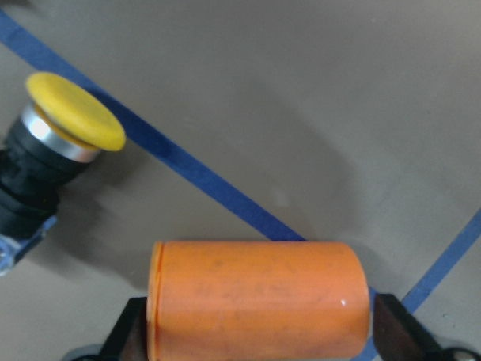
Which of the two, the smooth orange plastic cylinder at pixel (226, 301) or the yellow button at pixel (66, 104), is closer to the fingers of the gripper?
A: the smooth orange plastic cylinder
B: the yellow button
A: the smooth orange plastic cylinder
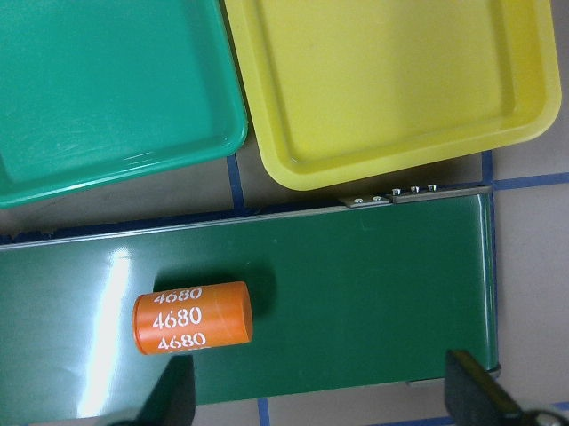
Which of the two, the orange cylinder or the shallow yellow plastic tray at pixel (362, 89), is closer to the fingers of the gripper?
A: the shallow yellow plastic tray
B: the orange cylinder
B: the orange cylinder
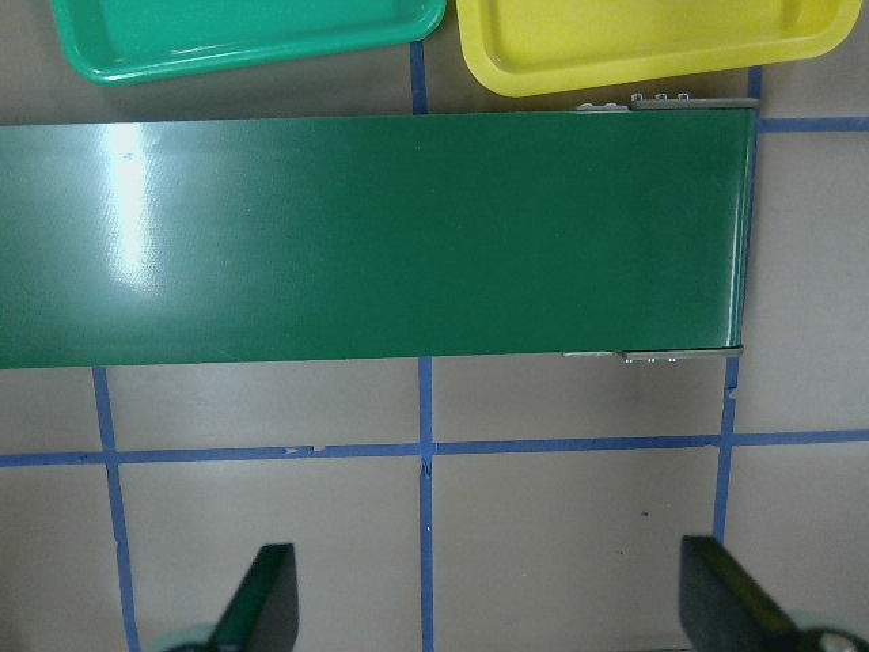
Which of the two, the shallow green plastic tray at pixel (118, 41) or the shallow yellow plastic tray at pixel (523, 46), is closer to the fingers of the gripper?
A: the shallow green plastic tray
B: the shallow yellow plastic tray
B: the shallow yellow plastic tray
